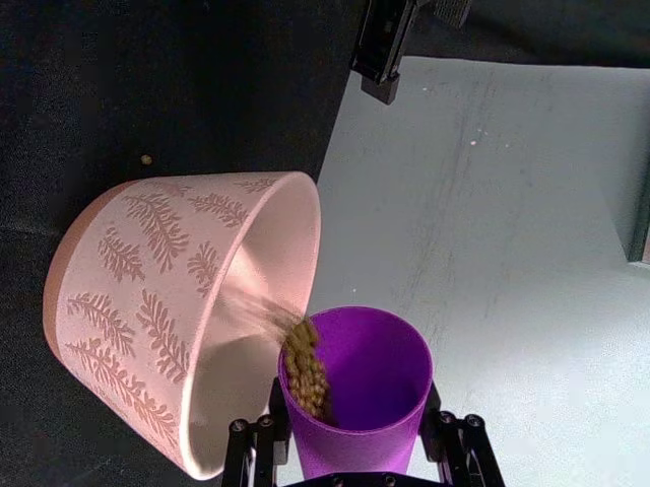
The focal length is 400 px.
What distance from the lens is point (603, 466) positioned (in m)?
0.63

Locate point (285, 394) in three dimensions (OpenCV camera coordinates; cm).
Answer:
(-1.4, 5.4, 14.3)

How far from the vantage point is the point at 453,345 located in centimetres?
70.0

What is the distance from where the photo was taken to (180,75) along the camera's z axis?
196 millimetres

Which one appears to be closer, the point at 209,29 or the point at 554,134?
the point at 209,29

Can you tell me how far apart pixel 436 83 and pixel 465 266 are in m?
0.36

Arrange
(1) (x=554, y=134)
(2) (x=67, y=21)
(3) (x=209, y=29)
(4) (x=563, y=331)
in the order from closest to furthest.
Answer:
(2) (x=67, y=21), (3) (x=209, y=29), (4) (x=563, y=331), (1) (x=554, y=134)

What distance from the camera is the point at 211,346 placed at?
0.23 metres

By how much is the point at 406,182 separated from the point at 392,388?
2.053 feet

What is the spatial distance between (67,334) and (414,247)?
2.114 ft

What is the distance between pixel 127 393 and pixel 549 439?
0.73 m

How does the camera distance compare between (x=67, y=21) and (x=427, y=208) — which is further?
(x=427, y=208)

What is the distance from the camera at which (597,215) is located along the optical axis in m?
0.69

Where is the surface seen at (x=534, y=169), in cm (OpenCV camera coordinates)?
(37.9, -13.4, 71.6)

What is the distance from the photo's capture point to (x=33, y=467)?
174 millimetres

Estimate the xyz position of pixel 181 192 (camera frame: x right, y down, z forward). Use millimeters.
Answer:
(-54, -20, 152)

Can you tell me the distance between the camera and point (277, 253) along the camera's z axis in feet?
0.76

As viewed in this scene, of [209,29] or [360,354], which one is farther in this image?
[209,29]

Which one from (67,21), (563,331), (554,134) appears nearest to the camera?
(67,21)

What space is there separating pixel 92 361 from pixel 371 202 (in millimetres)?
654

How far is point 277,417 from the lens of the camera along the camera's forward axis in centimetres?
14.3

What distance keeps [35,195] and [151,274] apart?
0.06 meters

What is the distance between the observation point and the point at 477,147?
739 mm
